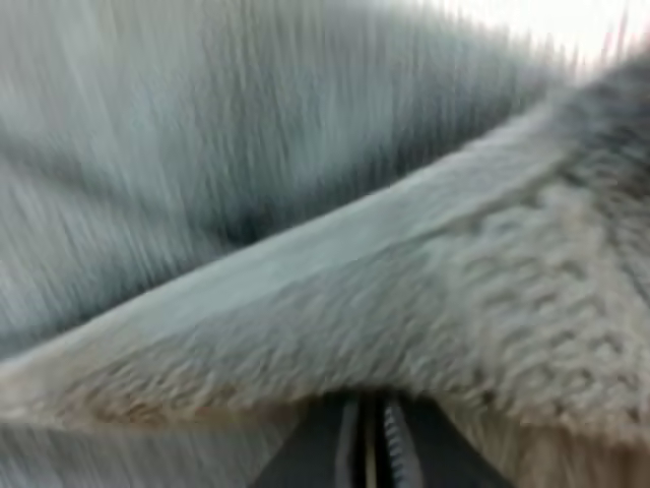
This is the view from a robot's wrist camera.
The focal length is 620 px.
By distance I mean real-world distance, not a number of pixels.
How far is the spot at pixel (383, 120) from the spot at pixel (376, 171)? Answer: ~0.9 centimetres.
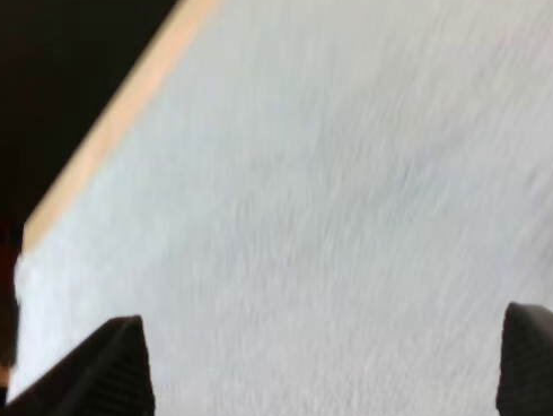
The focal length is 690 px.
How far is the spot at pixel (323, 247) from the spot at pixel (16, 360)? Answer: ~41.1 centimetres.
